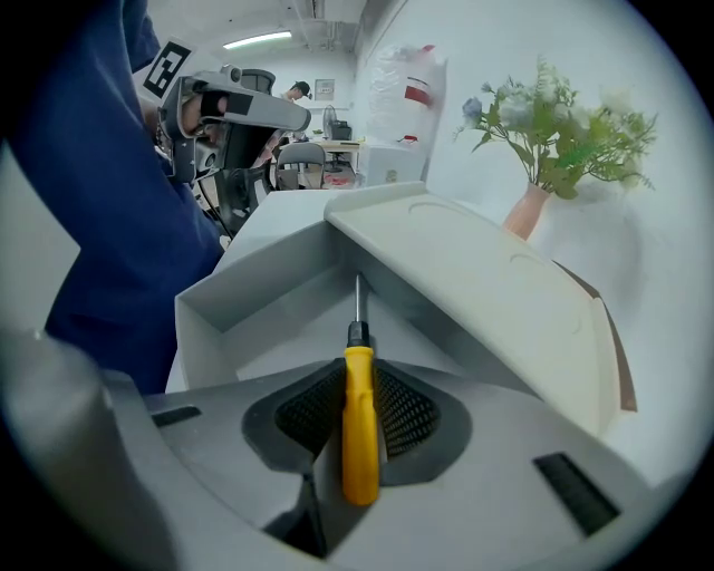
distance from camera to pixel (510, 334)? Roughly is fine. approximately 67 mm
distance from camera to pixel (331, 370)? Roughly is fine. approximately 96 mm
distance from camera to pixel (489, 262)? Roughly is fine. approximately 103 mm
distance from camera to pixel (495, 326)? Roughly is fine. approximately 71 mm
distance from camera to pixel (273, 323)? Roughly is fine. approximately 132 mm
